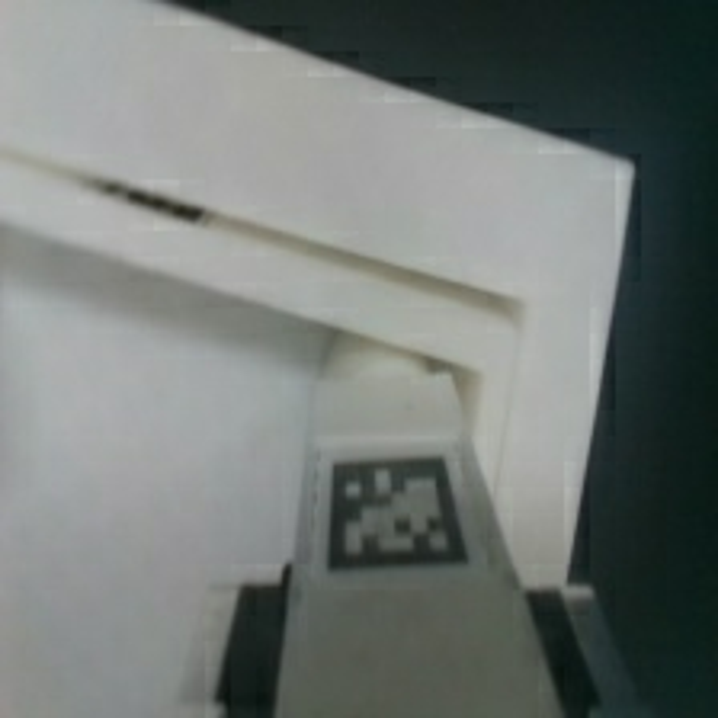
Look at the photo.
<question>Between the spot at pixel (x=264, y=171) and the spot at pixel (x=232, y=466), how far is it, in inches? A rough figure will do.</question>
<answer>About 2 inches.</answer>
<question>Between the spot at pixel (x=677, y=495) and the spot at pixel (x=386, y=242), how far is it, in inches? A rough figure will do.</question>
<answer>About 4 inches.</answer>
<question>Which is farther out, the spot at pixel (x=677, y=495) or the spot at pixel (x=360, y=418)?</question>
<answer>The spot at pixel (x=677, y=495).</answer>
<question>What's the camera's distance to the spot at pixel (x=386, y=242), in inches? A rough figure will do.</question>
<answer>About 4 inches.</answer>
<question>How far off is the spot at pixel (x=360, y=418) from the spot at pixel (x=14, y=200), in inches? A rough figure will do.</question>
<answer>About 3 inches.</answer>
<question>Distance of the spot at pixel (x=91, y=222) from the lens, in inches? A rough figure will do.</question>
<answer>About 4 inches.</answer>
